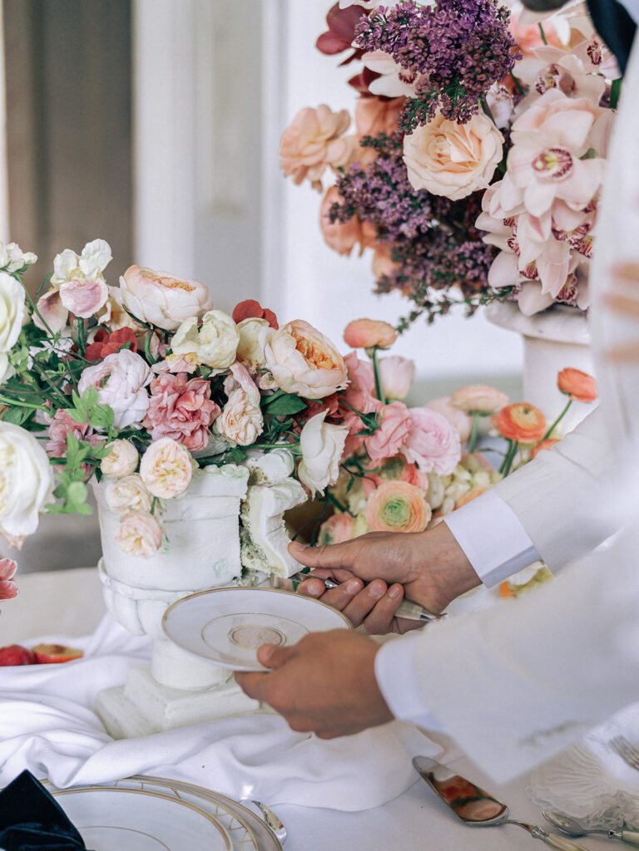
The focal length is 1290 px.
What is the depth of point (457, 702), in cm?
96.8
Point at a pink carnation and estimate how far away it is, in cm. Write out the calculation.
Position in the image: (180, 410)
Edge pixels: (160, 375), (203, 449)
Size in the image = √((203 − 160)² + (449 − 375)²) = 86 px
Actual size ≈ 7.6 cm
Depth = focal length × actual size ÷ size in the image = 1290 × 7.6 ÷ 86 = 114.0 cm
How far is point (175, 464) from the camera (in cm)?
110.9
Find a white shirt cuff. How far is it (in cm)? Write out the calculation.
Position in the image: (492, 538)
Edge pixels: (466, 504), (517, 572)
Size in the image = √((517 − 466)² + (572 − 504)²) = 85 px
Actual size ≈ 8.4 cm
Depth = focal length × actual size ÷ size in the image = 1290 × 8.4 ÷ 85 = 127.5 cm
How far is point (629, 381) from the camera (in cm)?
93.0
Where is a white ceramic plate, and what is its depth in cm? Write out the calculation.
Position in the image: (245, 624)
Edge pixels: (164, 629), (344, 615)
Size in the image = √((344 − 164)² + (629 − 615)²) = 181 px
Actual size ≈ 16.2 cm
Depth = focal length × actual size ÷ size in the image = 1290 × 16.2 ÷ 181 = 115.5 cm
